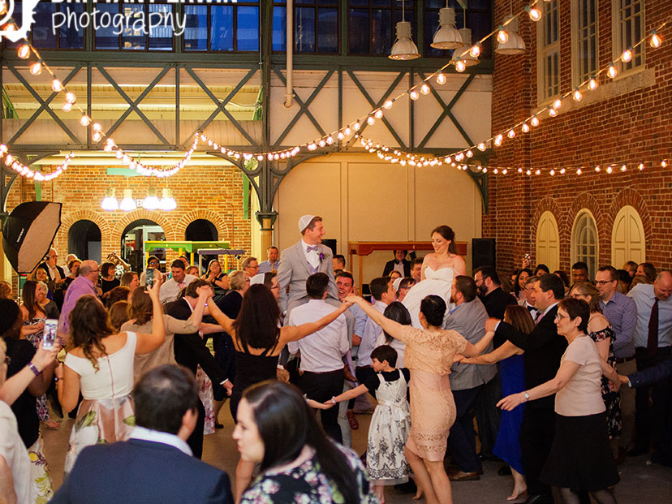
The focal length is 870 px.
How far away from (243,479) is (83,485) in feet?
9.00

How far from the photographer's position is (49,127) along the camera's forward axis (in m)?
14.4

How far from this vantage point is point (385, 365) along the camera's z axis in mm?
5432

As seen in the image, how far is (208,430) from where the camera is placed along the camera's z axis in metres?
7.91

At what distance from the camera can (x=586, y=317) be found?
482 cm

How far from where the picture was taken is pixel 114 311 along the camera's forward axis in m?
5.86

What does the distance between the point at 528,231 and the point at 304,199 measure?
397 centimetres

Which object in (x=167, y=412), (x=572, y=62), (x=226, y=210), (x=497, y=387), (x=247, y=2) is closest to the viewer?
(x=167, y=412)

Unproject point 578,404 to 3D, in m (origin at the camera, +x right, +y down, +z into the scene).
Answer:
(1.33, 0.84, 4.76)

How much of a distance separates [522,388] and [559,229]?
651 centimetres

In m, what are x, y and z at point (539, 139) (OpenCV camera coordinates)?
(3.08, -1.71, 13.12)

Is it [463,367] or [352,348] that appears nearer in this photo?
[463,367]

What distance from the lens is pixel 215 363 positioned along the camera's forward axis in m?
6.12

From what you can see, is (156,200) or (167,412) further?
(156,200)

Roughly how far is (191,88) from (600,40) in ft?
25.7

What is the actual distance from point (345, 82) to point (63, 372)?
1131 cm

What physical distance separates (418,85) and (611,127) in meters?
4.64

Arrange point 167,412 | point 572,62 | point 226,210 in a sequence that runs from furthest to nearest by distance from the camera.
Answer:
1. point 226,210
2. point 572,62
3. point 167,412

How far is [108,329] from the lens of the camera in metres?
4.22

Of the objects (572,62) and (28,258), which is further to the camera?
(572,62)

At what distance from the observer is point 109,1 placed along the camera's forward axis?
14.7 metres

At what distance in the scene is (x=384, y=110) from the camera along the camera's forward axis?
583 inches

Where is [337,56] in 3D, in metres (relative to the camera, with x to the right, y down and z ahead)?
(0.02, -3.31, 14.76)
